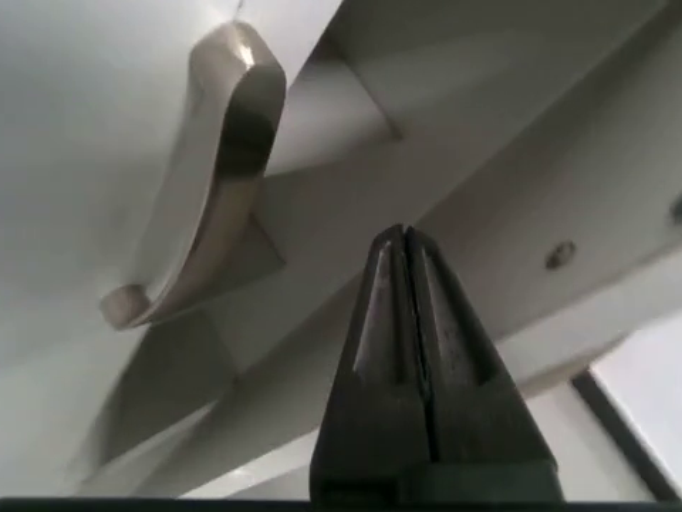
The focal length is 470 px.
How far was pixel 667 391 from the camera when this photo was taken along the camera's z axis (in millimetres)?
1046

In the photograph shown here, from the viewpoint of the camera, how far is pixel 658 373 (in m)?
1.06

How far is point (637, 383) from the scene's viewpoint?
1.07 meters

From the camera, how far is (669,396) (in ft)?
3.42
